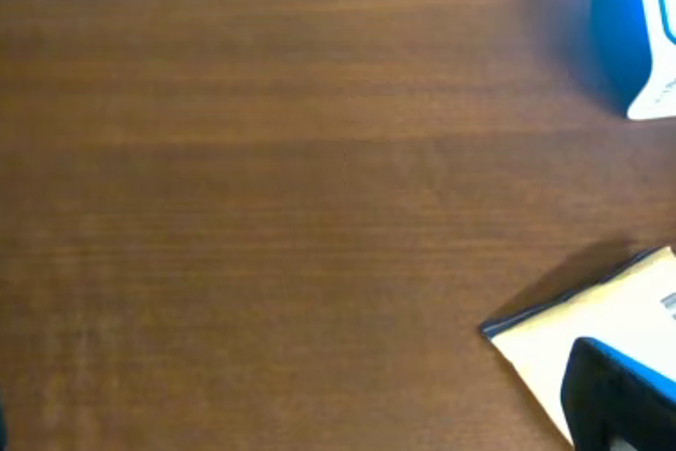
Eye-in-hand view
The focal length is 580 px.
lateral correction for the printed barcode = right
approach-axis distance from the fingertips to the printed barcode (inches) = 8
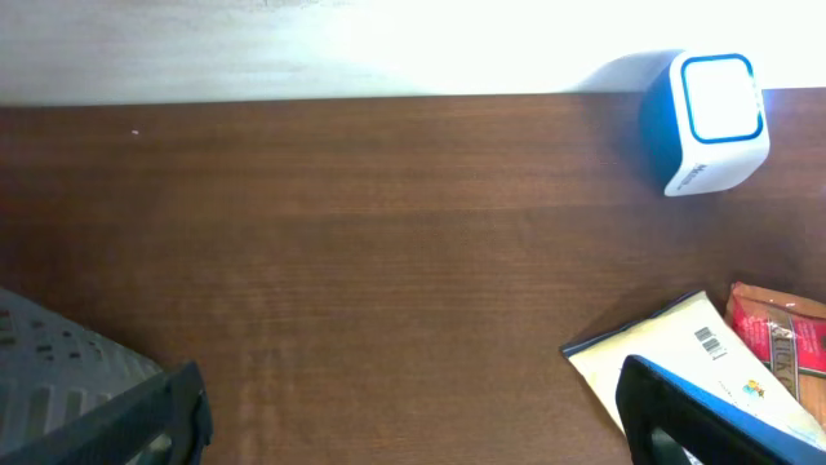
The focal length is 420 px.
lateral correction for the grey basket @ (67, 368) = left
approach-axis distance from the fingertips to the grey basket (inches) = 4
